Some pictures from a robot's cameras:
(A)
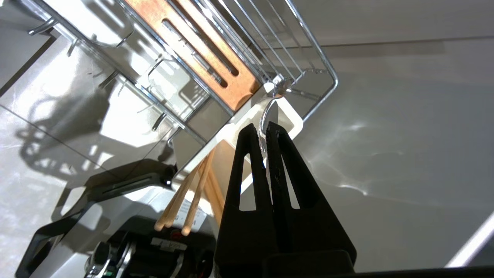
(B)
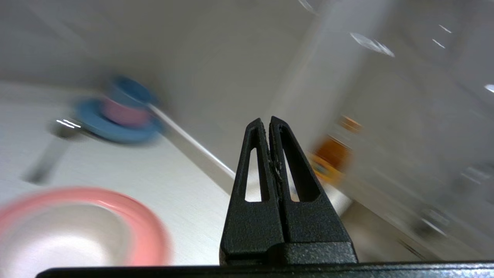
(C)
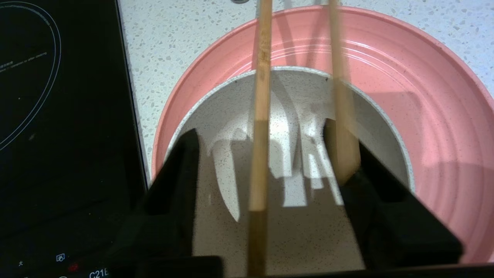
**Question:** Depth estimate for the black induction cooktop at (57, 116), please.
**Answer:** roughly 22.4 centimeters

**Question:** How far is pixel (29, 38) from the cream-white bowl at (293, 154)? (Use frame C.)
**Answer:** roughly 29.6 centimeters

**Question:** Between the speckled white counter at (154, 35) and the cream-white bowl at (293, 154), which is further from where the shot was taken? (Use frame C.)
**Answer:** the speckled white counter

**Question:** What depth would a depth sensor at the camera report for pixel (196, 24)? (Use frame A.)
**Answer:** roughly 22.5 centimeters

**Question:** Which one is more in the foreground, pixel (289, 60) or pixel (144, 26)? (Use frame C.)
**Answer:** pixel (289, 60)

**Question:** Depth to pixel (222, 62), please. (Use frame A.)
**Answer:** roughly 23.8 centimeters

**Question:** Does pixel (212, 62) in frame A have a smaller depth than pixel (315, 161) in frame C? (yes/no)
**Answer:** no

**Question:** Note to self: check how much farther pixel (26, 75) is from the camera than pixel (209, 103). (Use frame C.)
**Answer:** roughly 10.3 centimeters

